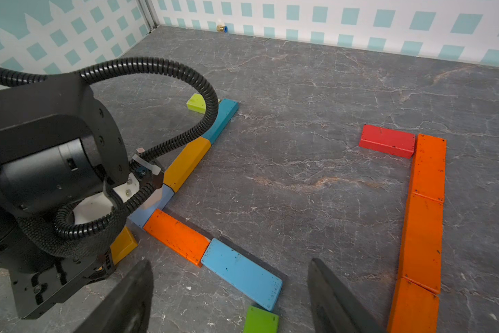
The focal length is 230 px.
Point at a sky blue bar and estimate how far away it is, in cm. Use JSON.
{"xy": [223, 260], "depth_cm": 25.3}
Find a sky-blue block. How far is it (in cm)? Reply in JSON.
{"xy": [139, 220], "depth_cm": 30.1}
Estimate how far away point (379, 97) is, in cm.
36.9
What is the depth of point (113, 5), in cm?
66.1
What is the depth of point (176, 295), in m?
0.254
